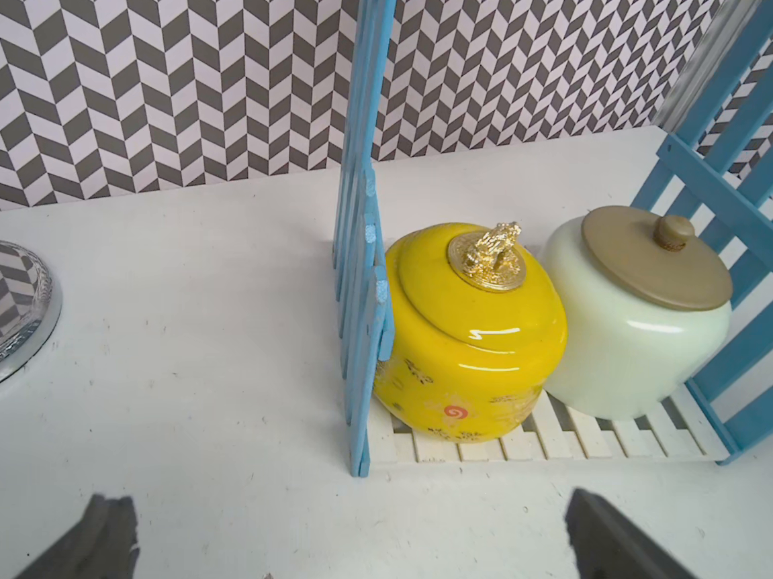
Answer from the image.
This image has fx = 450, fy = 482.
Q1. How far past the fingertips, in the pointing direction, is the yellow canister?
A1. 16.3 centimetres

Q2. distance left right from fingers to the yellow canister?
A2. Right 9.0 centimetres

